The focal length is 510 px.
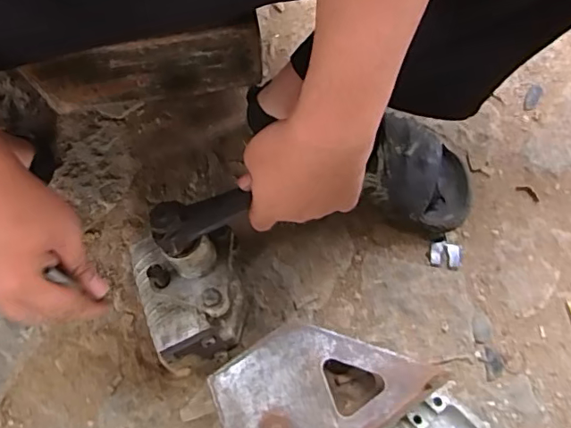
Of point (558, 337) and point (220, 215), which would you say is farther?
point (558, 337)

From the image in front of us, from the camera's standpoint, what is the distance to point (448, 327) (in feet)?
2.09

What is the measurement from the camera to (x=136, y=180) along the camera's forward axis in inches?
25.76

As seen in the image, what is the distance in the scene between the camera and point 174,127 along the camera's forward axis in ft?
2.23

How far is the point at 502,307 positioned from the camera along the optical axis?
2.152ft

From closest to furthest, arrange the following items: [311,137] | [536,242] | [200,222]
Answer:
[311,137], [200,222], [536,242]

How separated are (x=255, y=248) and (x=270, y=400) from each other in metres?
0.18

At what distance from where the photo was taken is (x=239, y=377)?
1.809 feet

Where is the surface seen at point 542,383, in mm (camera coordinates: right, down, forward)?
(280, 184, 637)

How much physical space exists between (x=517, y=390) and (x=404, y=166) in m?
0.28

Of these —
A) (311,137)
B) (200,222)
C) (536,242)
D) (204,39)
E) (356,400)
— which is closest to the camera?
(311,137)

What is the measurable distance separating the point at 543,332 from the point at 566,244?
0.375 ft

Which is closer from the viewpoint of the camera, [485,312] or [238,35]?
[238,35]

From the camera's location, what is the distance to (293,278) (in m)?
0.64

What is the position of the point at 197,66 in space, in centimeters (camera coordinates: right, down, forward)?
(-10.9, -18.2, 60.1)

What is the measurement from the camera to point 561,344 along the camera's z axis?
65.0cm

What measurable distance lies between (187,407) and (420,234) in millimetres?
350

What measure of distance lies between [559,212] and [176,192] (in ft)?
1.59

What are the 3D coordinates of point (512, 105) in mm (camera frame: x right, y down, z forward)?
(303, -151, 724)

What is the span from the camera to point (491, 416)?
619 mm

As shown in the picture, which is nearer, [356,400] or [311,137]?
[311,137]

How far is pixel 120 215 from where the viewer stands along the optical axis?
647 mm

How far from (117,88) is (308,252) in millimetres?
320
